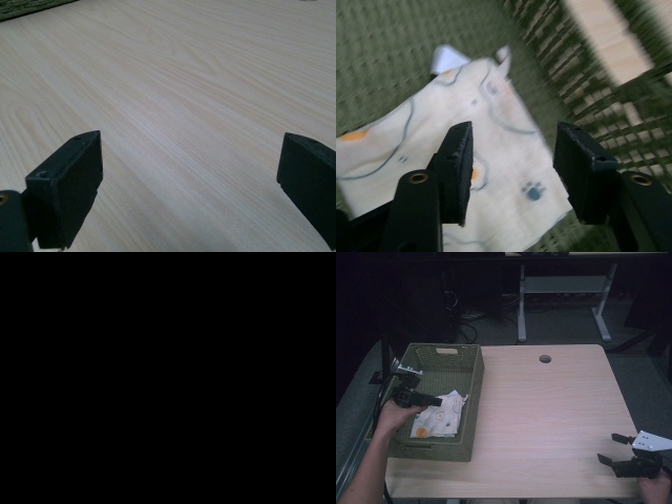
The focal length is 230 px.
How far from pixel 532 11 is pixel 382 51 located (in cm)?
14.1

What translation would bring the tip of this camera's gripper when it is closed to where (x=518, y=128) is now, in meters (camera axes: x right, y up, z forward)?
(0.007, 0.005, 0.088)

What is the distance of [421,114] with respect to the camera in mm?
171

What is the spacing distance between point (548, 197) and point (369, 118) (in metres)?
0.162

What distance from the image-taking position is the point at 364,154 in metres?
0.155

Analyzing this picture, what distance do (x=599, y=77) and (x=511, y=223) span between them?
135 mm

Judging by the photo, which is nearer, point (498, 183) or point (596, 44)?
point (498, 183)

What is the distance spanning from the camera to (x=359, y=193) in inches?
6.03

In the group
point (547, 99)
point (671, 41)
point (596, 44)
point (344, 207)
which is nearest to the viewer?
point (671, 41)

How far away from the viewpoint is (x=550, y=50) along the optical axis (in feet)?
0.697

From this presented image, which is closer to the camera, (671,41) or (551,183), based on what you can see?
(671,41)

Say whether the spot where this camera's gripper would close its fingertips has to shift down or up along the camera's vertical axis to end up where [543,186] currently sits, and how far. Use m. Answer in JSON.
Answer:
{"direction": "down", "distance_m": 0.043}

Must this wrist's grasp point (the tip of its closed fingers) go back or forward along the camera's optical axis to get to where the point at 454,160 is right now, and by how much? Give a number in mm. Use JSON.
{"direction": "back", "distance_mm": 41}

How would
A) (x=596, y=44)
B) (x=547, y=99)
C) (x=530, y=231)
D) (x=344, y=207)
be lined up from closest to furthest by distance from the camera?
(x=344, y=207), (x=530, y=231), (x=547, y=99), (x=596, y=44)

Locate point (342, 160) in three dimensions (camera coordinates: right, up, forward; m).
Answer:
(-0.111, -0.024, 0.151)

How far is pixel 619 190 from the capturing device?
70 mm

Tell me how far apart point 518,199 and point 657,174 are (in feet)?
0.348

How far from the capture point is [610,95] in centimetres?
17.7

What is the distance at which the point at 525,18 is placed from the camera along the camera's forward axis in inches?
8.89

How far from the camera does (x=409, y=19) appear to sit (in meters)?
0.212

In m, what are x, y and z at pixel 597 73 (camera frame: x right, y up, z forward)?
(0.072, 0.041, 0.178)

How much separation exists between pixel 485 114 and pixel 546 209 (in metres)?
0.095

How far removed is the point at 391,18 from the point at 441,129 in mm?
121

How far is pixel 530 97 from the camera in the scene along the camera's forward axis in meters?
0.228

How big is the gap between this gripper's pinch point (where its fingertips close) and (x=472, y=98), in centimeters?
8.7

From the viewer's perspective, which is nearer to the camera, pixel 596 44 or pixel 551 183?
pixel 551 183

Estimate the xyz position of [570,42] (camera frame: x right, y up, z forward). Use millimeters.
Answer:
(54, 68, 188)
